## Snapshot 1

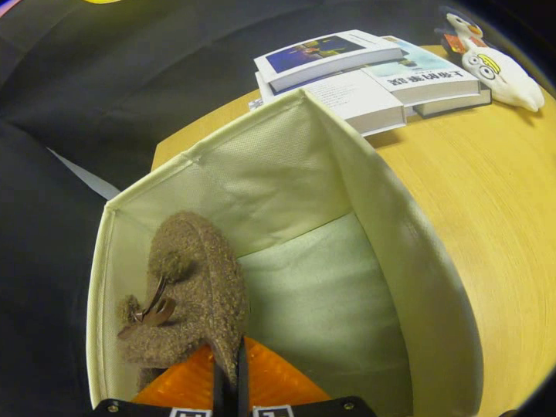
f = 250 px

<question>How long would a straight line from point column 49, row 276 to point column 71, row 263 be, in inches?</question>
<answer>3.3 inches</answer>
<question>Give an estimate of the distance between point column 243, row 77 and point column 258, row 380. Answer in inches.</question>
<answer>26.3 inches</answer>
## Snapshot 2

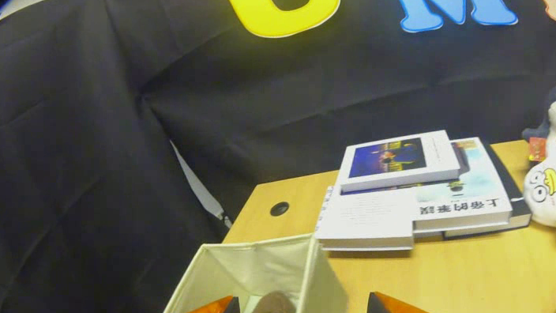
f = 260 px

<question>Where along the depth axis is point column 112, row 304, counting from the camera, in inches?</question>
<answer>23.1 inches</answer>
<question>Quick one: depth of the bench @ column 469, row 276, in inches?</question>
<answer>10.2 inches</answer>
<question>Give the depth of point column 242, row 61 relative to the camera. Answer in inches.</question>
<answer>28.7 inches</answer>
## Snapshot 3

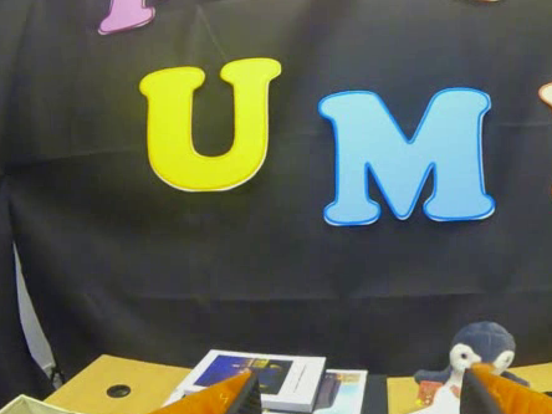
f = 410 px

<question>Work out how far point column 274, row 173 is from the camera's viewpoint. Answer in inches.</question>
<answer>33.5 inches</answer>
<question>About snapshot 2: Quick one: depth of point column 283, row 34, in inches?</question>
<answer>25.5 inches</answer>
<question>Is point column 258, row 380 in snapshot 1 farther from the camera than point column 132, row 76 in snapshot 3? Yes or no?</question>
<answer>no</answer>
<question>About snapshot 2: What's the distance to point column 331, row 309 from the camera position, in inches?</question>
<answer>10.1 inches</answer>
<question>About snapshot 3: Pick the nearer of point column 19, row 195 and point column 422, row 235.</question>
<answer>point column 422, row 235</answer>
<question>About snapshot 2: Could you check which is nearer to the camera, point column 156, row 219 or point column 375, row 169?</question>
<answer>point column 375, row 169</answer>
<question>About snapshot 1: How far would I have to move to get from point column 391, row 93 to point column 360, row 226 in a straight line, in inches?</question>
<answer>7.5 inches</answer>
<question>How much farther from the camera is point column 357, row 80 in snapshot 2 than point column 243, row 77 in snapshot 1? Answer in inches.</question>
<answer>3.6 inches</answer>
